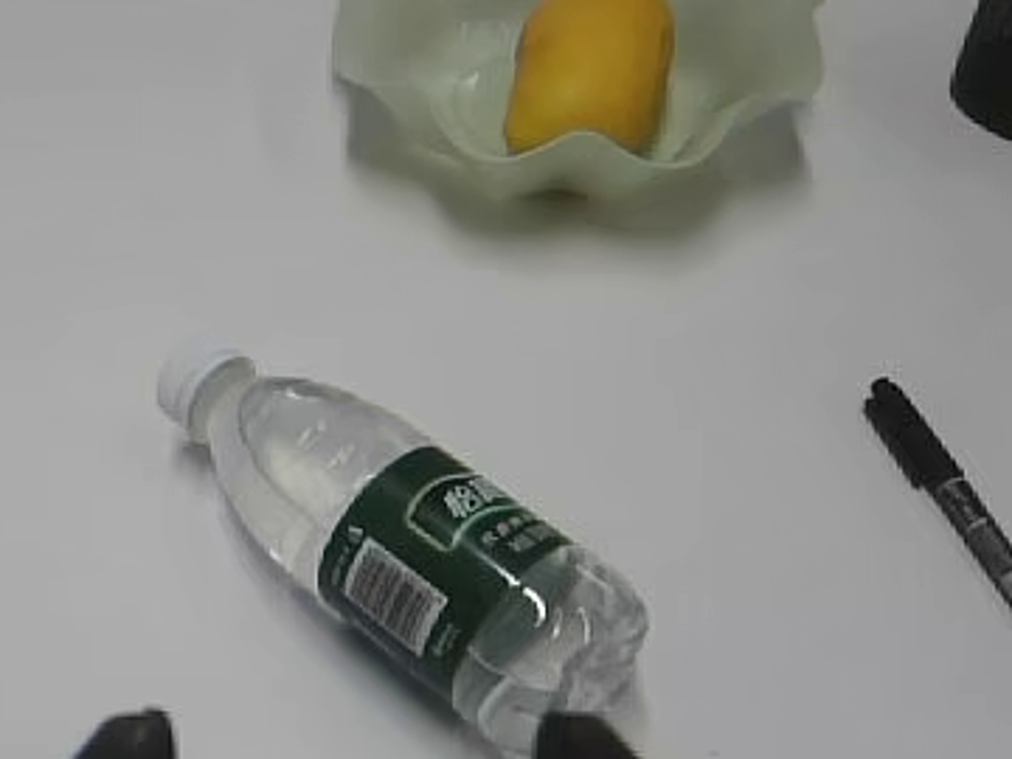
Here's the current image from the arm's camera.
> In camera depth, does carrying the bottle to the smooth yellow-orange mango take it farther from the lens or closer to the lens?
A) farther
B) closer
A)
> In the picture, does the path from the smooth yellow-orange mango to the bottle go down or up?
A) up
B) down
B)
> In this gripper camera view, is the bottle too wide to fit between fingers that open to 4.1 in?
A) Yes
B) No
B)
